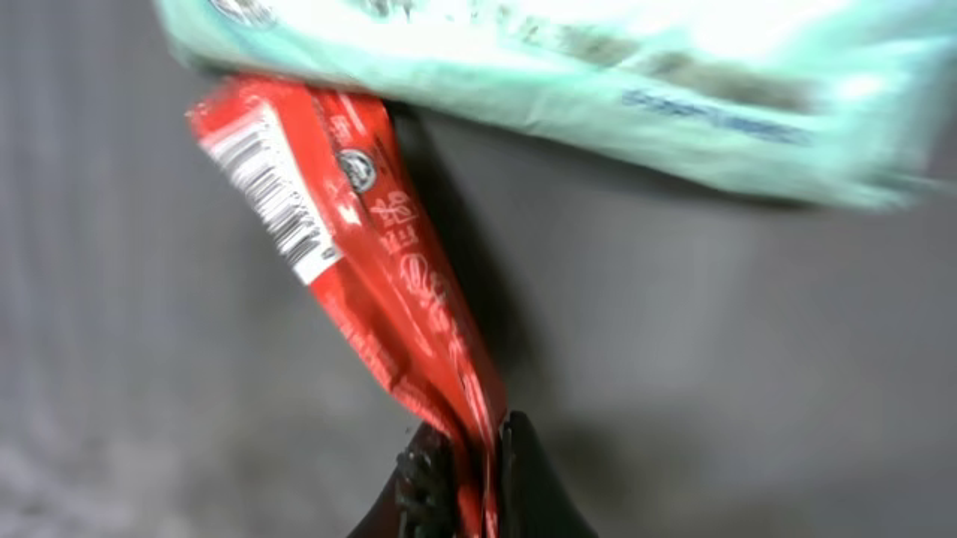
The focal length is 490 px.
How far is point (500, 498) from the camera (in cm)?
6.6
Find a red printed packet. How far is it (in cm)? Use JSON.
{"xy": [296, 139], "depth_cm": 7.8}
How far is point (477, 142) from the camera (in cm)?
9.2
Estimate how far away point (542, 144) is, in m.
0.090
